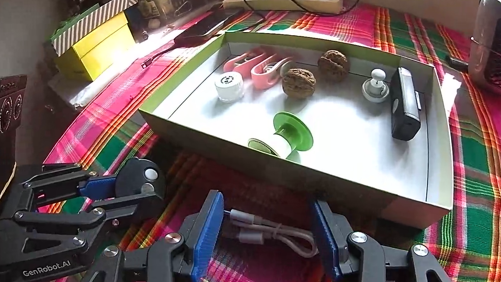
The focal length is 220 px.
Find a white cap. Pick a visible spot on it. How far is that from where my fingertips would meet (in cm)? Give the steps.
Where the fingertips would meet: pixel (265, 201), depth ≈ 12.9 cm
White cap: pixel (228, 84), depth ≈ 19.3 cm
Ahead = object depth - fingertip depth = 19.3 - 12.9 = 6.4 cm
Right of the fingertips ≈ -3.3 cm
Down from the fingertips ≈ -8.9 cm
Distance = sqrt(ahead^2 + right^2 + down^2) = sqrt(6.4^2 + (-3.3)^2 + (-8.9)^2) = 11.4 cm
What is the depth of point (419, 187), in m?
0.122
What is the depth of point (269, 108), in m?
0.192
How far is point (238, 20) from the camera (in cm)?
36.7
